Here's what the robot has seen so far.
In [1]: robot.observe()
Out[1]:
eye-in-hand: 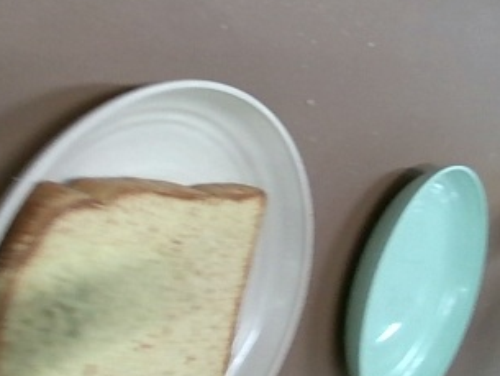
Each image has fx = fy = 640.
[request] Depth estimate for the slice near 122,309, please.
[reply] 26.7 cm
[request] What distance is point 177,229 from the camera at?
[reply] 28.3 cm
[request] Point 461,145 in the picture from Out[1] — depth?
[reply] 55.9 cm
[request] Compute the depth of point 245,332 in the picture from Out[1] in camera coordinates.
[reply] 35.5 cm
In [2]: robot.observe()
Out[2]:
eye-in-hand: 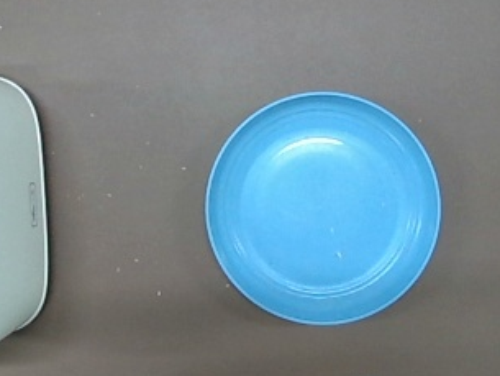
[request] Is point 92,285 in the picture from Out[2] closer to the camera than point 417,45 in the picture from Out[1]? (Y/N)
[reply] N
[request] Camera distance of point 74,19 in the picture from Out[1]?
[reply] 24.0 cm
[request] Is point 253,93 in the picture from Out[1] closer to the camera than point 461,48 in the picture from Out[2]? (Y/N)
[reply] Y
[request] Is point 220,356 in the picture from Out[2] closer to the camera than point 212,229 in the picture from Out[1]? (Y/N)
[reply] N
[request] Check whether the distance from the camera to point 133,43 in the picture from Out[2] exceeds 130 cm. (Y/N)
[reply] N
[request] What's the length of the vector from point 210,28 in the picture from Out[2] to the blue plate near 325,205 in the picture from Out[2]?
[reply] 18.7 cm
